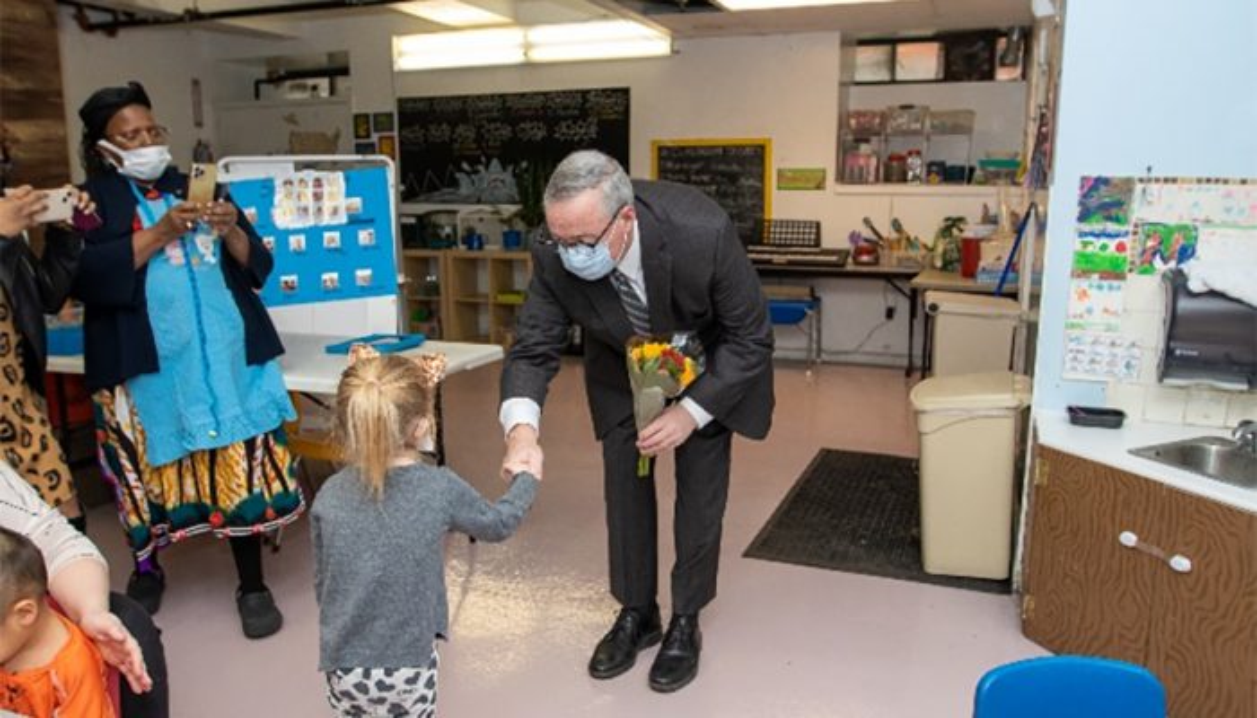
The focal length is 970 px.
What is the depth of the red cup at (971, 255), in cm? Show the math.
Endpoints: (971, 236), (968, 278)
True size ≈ 25.7 cm
Size in pixels = √((971 − 968)² + (278 − 236)²) = 42 px
Depth = focal length × true size ÷ size in pixels = 970 × 25.7 ÷ 42 = 593.5 cm
